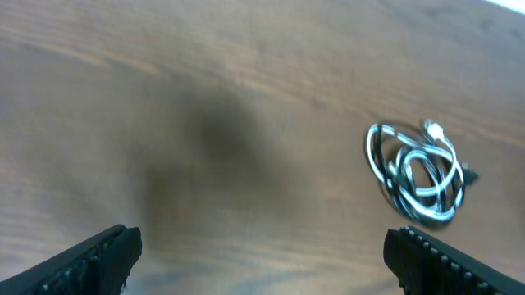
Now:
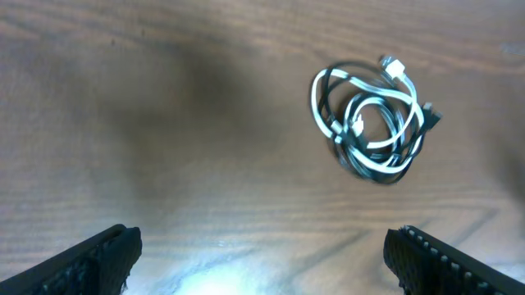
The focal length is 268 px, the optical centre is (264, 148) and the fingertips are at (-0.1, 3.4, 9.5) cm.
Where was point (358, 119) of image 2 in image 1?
[407, 167]
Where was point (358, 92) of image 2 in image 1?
[405, 146]
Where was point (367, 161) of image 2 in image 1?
[417, 204]
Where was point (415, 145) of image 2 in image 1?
[457, 197]
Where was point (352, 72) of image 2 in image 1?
[398, 130]
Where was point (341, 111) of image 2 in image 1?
[392, 159]
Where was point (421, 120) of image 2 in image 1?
[461, 176]
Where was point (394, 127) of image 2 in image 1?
[437, 179]
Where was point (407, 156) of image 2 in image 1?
[451, 205]
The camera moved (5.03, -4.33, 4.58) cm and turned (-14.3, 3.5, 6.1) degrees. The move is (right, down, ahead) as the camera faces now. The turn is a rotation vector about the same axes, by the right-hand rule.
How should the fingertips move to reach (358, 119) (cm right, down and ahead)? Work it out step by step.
Same point in image 1: (407, 167)
Lens distortion: small
With the camera's turn undone = (407, 167) rotated by (14.3, -3.5, -6.1) degrees = (387, 86)
Disparity in y = 86 - 119 = -33 px
Pixels from centre = 86 - 148 = -62 px
Depth = (focal length · move down - pixels from centre · move ahead) / disparity = (268 · (-4.33) - (-62) · 4.58) / (-33) = (-1160.44 - (-283.96)) / (-33) = -876.48 / (-33) = 26.6 cm
Right of the camera = (x - centre x) · depth / focal length = (358 - 264) · 26.6 / 268 = 9.3 cm
Down from the camera = (y - centre y) · depth / focal length = (119 - 148) · 26.6 / 268 = -2.9 cm
Offset = (right, down, depth) - fingertips = (9.3, -2.9, 26.6) - (-0.1, 3.4, 9.5) = (9.4, -6.3, 17.1) cm
Between the fingers? no
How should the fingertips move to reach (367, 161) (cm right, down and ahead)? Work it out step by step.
Same point in image 1: (417, 204)
Lens distortion: small
With the camera's turn undone = (417, 204) rotated by (14.3, -3.5, -6.1) degrees = (396, 121)
Disparity in y = 121 - 161 = -40 px
Pixels from centre = 121 - 148 = -27 px
Depth = (focal length · move down - pixels from centre · move ahead) / disparity = (268 · (-4.33) - (-27) · 4.58) / (-40) = (-1160.44 - (-123.66)) / (-40) = -1036.78 / (-40) = 25.9 cm
Right of the camera = (x - centre x) · depth / focal length = (367 - 264) · 25.9 / 268 = 10.0 cm
Down from the camera = (y - centre y) · depth / focal length = (161 - 148) · 25.9 / 268 = 1.3 cm
Offset = (right, down, depth) - fingertips = (10.0, 1.3, 25.9) - (-0.1, 3.4, 9.5) = (10.1, -2.1, 16.4) cm
Between the fingers? no
